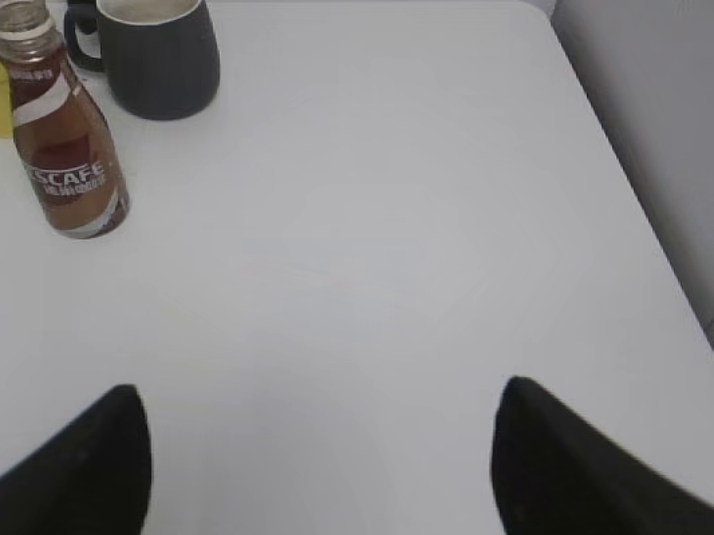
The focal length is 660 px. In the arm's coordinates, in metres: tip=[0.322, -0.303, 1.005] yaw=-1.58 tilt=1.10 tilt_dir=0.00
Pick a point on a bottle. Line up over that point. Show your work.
Bottle: pixel (63, 139)
Where the gripper would land: below the image
Error right in the image ~ -0.147 m
Error up in the image ~ 0.256 m
Image right, in the arm's axes = (cos(yaw), sin(yaw)) = (cos(-1.58), sin(-1.58)) = (-0.009, -1.000)
Image up, in the arm's axes = (-sin(yaw), cos(yaw)) = (1.000, -0.009)
Move = error right * image right + error up * image up = -0.147 * (-0.009, -1.000) + 0.256 * (1.000, -0.009) = (0.257, 0.145) m
Goal = tip + move = (0.322, -0.303) + (0.257, 0.145) = (0.579, -0.158) m
Length of the move = sqrt(0.257**2 + 0.145**2) = 0.295 m
Lined up to begin with (within 0.02 m)? 0.295 >= 0.02, so no
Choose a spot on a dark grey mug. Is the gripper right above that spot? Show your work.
Dark grey mug: pixel (158, 59)
Where the gripper would land: below the image
Error right in the image ~ -0.117 m
Error up in the image ~ 0.381 m
Image right, in the arm's axes = (cos(yaw), sin(yaw)) = (cos(-1.58), sin(-1.58)) = (-0.009, -1.000)
Image up, in the arm's axes = (-sin(yaw), cos(yaw)) = (1.000, -0.009)
Move = error right * image right + error up * image up = -0.117 * (-0.009, -1.000) + 0.381 * (1.000, -0.009) = (0.382, 0.114) m
Goal = tip + move = (0.322, -0.303) + (0.382, 0.114) = (0.704, -0.189) m
Length of the move = sqrt(0.382**2 + 0.114**2) = 0.399 m
Lined up (within 0.02 m)? 0.399 >= 0.02, so no
